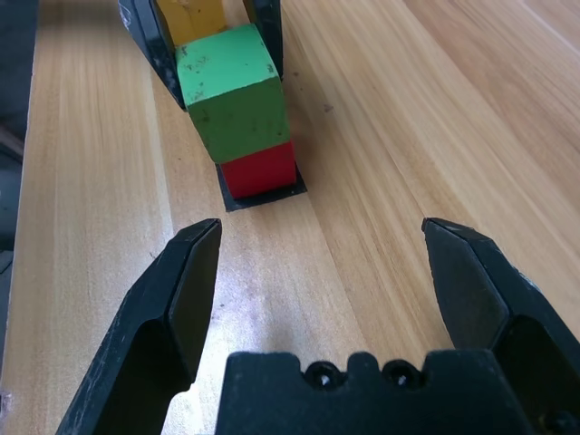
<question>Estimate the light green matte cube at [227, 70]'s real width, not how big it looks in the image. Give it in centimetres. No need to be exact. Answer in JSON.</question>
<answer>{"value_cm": 4}</answer>
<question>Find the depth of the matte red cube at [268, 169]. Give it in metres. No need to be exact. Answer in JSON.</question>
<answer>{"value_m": 0.19}</answer>
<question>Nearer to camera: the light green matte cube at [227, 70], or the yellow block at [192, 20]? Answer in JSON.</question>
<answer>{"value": "light green matte cube"}</answer>
